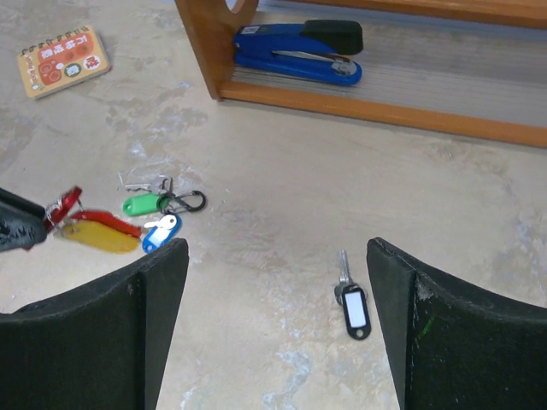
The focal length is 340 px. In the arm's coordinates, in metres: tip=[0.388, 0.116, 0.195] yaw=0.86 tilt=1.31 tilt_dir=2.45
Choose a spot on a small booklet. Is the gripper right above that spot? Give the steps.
Small booklet: at (71, 59)
Going straight down, the gripper lands at: (294, 303)
Error right in the image ≈ -0.282 m
Error up in the image ≈ 0.309 m
Image right, in the arm's axes = (cos(yaw), sin(yaw)) = (cos(0.86), sin(0.86)) = (0.652, 0.758)
Image up, in the arm's axes = (-sin(yaw), cos(yaw)) = (-0.758, 0.652)
Move = error right × image right + error up × image up = -0.282 × (0.652, 0.758) + 0.309 × (-0.758, 0.652) = (-0.418, -0.012) m
Goal = tip + move = (0.388, 0.116) + (-0.418, -0.012) = (-0.030, 0.104) m
Length of the move = √((-0.418)² + (-0.012)²) = 0.418 m
Lined up (within 0.02 m)? 0.418 ≥ 0.02, so no
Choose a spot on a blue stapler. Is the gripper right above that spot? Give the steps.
Blue stapler: at (310, 50)
Going straight down, the gripper lands at: (294, 303)
Error right in the image ≈ 0.027 m
Error up in the image ≈ 0.262 m
Image right, in the arm's axes = (cos(yaw), sin(yaw)) = (cos(0.86), sin(0.86)) = (0.652, 0.758)
Image up, in the arm's axes = (-sin(yaw), cos(yaw)) = (-0.758, 0.652)
Move = error right × image right + error up × image up = 0.027 × (0.652, 0.758) + 0.262 × (-0.758, 0.652) = (-0.181, 0.191) m
Goal = tip + move = (0.388, 0.116) + (-0.181, 0.191) = (0.207, 0.307) m
Length of the move = √((-0.181)² + 0.191²) = 0.263 m
Lined up (within 0.02 m)? 0.263 ≥ 0.02, so no
